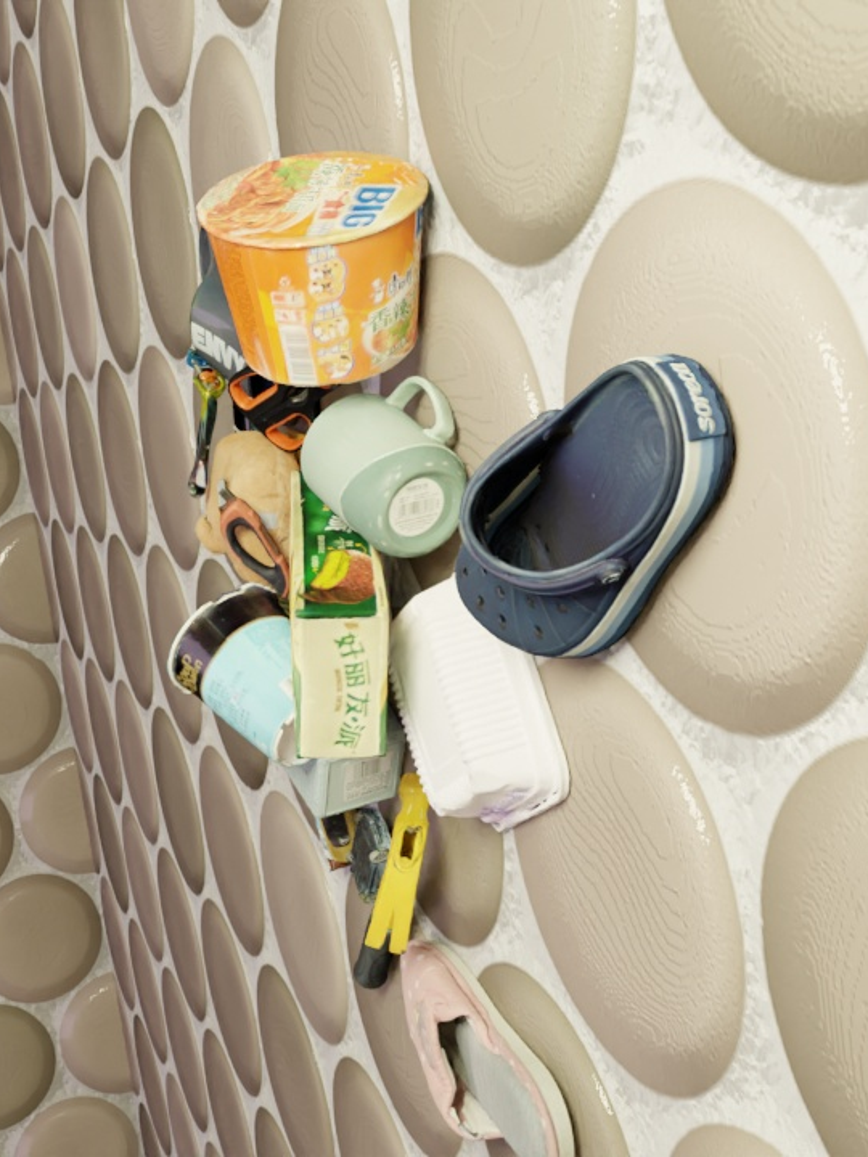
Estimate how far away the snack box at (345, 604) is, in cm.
105.2
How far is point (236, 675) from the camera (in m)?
1.095
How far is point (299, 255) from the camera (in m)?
0.928
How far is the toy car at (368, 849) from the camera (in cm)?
126.9
